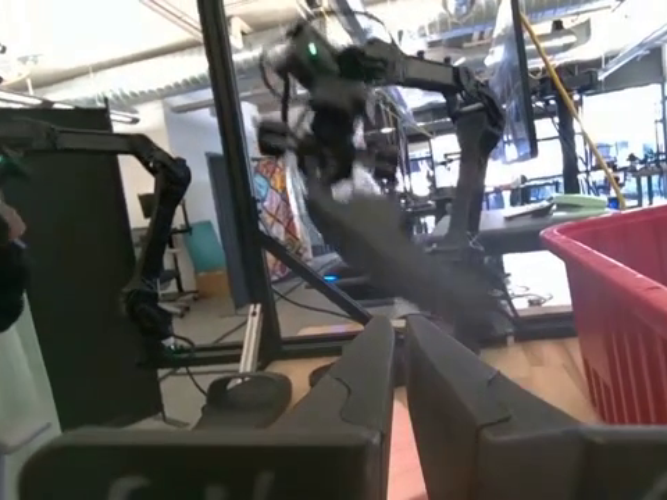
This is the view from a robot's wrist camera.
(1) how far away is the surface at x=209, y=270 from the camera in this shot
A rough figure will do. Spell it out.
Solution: Five hundred twenty-nine centimetres.
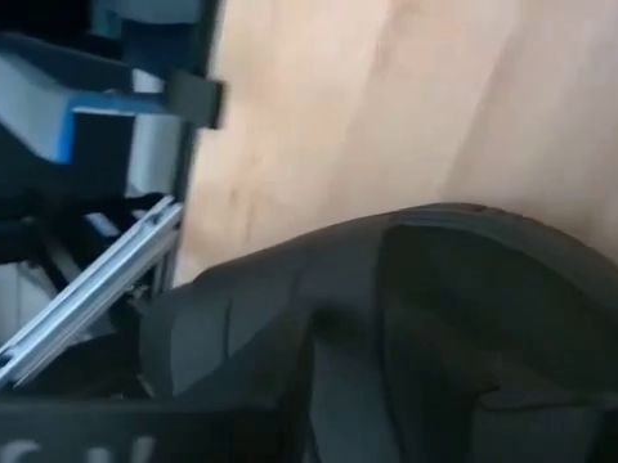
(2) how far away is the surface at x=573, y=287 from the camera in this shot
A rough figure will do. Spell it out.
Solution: Ten centimetres.
